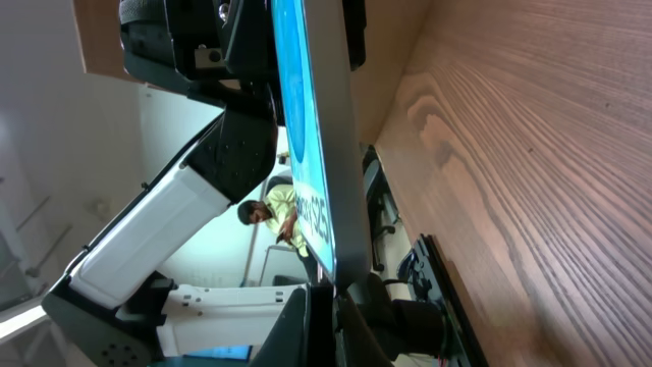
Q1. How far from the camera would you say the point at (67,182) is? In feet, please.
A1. 9

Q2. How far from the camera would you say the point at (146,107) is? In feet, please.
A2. 8

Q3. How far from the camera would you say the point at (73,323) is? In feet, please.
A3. 1

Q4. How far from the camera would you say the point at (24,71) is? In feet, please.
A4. 7

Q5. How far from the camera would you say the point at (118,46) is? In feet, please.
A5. 2

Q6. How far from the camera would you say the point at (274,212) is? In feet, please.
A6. 8

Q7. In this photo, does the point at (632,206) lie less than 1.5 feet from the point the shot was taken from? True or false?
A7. true

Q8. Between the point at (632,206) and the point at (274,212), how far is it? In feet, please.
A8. 8

